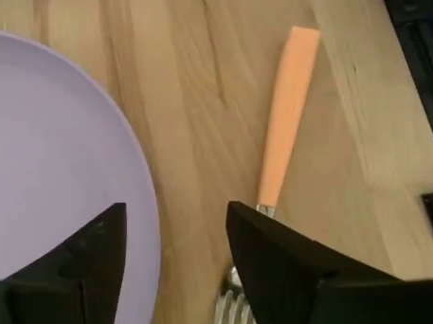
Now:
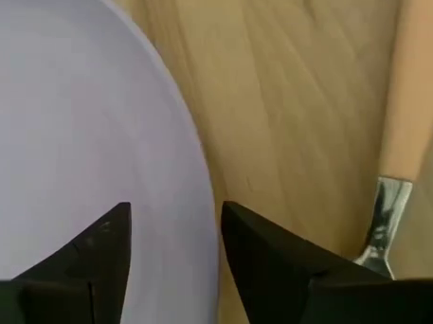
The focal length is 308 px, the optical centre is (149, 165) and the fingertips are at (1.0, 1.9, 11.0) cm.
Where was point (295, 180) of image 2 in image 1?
[211, 209]
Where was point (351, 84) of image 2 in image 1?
[245, 144]
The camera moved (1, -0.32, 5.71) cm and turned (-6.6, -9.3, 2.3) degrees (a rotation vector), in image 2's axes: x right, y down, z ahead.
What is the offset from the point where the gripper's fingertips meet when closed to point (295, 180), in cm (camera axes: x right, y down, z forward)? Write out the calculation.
Match in image 1: (211, 209)
Lens distortion: small
Without the rotation = (211, 209) rotated by (6.6, 9.3, -2.3) degrees = (266, 171)
Parallax in x = 266 − 295 = -29 px
Pixels from centre = 266 − 149 = 117 px
Depth = (focal length × move right − pixels from centre × move ahead) ÷ parallax = (308 × 1 − 117 × 5.71) ÷ (-29) = (308 − 668.07) ÷ (-29) = -360.07 ÷ (-29) = 12.4 cm
Right of the camera = (x − centre x) × depth ÷ focal length = (295 − 149) × 12.4 ÷ 308 = 5.9 cm
Down from the camera = (y − centre y) × depth ÷ focal length = (180 − 165) × 12.4 ÷ 308 = 0.6 cm
From the fingertips = (right, down, depth) − fingertips = (5.9, 0.6, 12.4) − (1.0, 1.9, 11.0) = (4.9, -1.3, 1.4) cm
Is that point where the fingertips would close? no
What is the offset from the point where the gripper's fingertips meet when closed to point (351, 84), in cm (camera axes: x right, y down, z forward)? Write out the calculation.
Match in image 1: (245, 144)
Lens distortion: small
Without the rotation = (245, 144) rotated by (6.6, 9.3, -2.3) degrees = (304, 100)
Parallax in x = 304 − 351 = -47 px
Pixels from centre = 304 − 149 = 155 px
Depth = (focal length × move right − pixels from centre × move ahead) ÷ parallax = (308 × 1 − 155 × 5.71) ÷ (-47) = (308 − 885.05) ÷ (-47) = -577.05 ÷ (-47) = 12.3 cm
Right of the camera = (x − centre x) × depth ÷ focal length = (351 − 149) × 12.3 ÷ 308 = 8.1 cm
Down from the camera = (y − centre y) × depth ÷ focal length = (84 − 165) × 12.3 ÷ 308 = -3.2 cm
From the fingertips = (right, down, depth) − fingertips = (8.1, -3.2, 12.3) − (1.0, 1.9, 11.0) = (7.1, -5.1, 1.3) cm
Is that point where the fingertips would close? no
